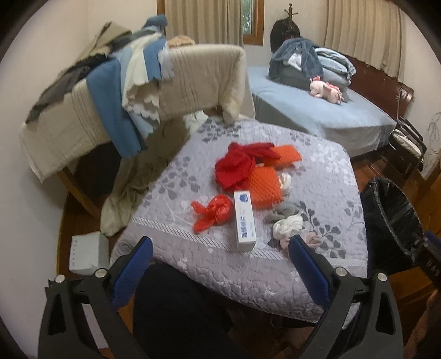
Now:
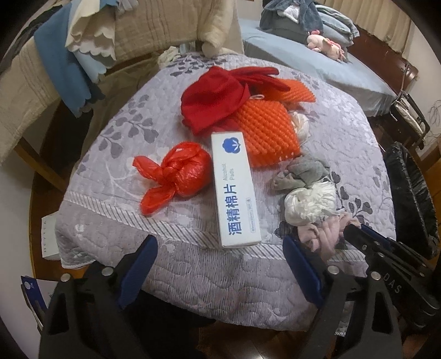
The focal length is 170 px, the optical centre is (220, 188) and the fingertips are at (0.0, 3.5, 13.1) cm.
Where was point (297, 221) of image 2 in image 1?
[279, 236]
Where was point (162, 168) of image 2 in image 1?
[208, 208]
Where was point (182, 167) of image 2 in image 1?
[218, 208]
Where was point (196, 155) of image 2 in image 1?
[225, 202]
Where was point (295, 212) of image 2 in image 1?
[277, 231]
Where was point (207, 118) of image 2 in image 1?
[230, 181]
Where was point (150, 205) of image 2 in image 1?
[199, 228]
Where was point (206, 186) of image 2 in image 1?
[231, 218]
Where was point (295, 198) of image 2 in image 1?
[278, 224]
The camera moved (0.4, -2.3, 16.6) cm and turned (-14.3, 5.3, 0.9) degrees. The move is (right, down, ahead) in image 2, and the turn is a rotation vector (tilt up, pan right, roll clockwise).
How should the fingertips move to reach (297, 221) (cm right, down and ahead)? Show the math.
Same point in image 1: (279, 236)
Lens distortion: small
With the camera's turn undone = (279, 236) rotated by (14.3, -5.3, -0.9) degrees = (260, 191)
Parallax in x = 260 - 297 = -37 px
Pixels from centre = 260 - 220 = 40 px
Depth = (focal length × move right - pixels from centre × move ahead) / parallax = (170 × 0.4 - 40 × 16.6) / (-37) = (68 - 664) / (-37) = -596 / (-37) = 16.1 cm
Right of the camera ≈ 8.1 cm
Down from the camera ≈ 3.4 cm
Offset = (right, down, depth) - fingertips = (8.1, 3.4, 16.1) - (0.0, 3.5, 13.1) = (8.1, -0.1, 3.0) cm
Between the fingers? no
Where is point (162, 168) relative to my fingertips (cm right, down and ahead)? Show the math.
Same point in image 1: (208, 208)
Lens distortion: too large to triangulate
Depth ≈ 16.2 cm
Right of the camera ≈ -5.8 cm
Down from the camera ≈ -2.0 cm
Offset = (right, down, depth) - fingertips = (-5.8, -2.0, 16.2) - (0.0, 3.5, 13.1) = (-5.8, -5.5, 3.1) cm
Between the fingers? no
